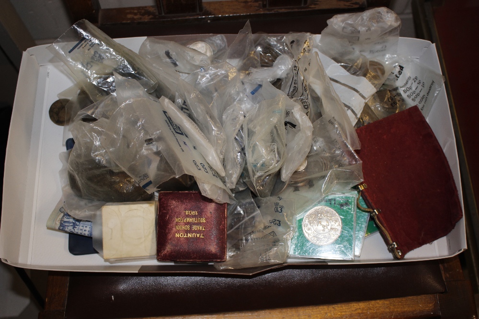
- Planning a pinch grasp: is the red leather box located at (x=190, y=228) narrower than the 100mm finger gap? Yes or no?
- Yes.
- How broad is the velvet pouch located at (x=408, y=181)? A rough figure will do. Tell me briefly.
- The velvet pouch located at (x=408, y=181) is approximately 90mm in width.
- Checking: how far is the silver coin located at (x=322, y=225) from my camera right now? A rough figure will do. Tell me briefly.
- Seen from the camera, the silver coin located at (x=322, y=225) lies at a depth of 505mm.
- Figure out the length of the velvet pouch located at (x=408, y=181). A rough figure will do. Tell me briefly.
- The true length of the velvet pouch located at (x=408, y=181), not its pixel size, is 131mm.
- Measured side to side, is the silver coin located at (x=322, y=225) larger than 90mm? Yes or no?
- No.
